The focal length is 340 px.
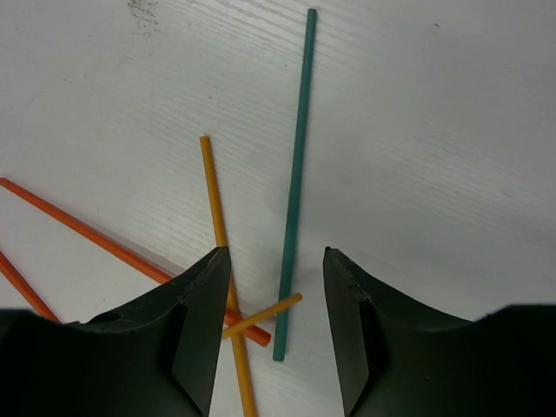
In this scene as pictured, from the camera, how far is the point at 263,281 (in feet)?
0.64

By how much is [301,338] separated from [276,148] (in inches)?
4.36

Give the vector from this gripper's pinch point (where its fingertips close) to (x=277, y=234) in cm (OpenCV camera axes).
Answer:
(0.1, -0.6, 3.8)

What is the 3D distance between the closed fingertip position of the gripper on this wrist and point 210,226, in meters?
0.06

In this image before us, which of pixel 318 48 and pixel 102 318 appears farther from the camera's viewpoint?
pixel 318 48

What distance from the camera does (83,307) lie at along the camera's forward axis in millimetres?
220

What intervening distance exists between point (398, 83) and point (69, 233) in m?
0.20

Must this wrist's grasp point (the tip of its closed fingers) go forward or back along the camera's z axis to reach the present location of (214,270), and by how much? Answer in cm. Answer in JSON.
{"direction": "back", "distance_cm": 3.4}

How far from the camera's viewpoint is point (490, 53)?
0.15 m

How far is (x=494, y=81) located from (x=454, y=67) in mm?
19

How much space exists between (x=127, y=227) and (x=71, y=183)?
41 mm

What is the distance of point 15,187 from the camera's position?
0.20m

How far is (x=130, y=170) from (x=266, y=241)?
86 millimetres

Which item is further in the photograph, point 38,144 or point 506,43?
point 38,144

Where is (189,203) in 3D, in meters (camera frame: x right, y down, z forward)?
(-0.047, -0.002, 0.190)

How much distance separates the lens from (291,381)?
210mm

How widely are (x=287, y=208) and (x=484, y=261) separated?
10.4cm

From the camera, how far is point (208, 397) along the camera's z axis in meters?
0.11

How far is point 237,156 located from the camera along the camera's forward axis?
0.18 m

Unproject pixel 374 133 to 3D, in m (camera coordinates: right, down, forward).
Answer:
(0.049, -0.036, 0.166)

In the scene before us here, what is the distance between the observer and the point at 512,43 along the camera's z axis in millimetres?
148

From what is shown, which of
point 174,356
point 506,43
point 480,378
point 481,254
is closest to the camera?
point 480,378

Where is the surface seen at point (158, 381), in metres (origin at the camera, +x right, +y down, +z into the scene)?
(-0.022, 0.033, 0.065)

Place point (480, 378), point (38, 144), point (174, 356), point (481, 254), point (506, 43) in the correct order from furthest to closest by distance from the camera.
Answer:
point (38, 144)
point (481, 254)
point (506, 43)
point (174, 356)
point (480, 378)

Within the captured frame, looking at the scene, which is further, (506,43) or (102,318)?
(506,43)

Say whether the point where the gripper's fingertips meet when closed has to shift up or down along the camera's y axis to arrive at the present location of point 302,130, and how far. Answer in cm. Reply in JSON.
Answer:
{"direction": "up", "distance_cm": 5.9}

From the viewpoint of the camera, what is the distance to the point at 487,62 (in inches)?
5.96
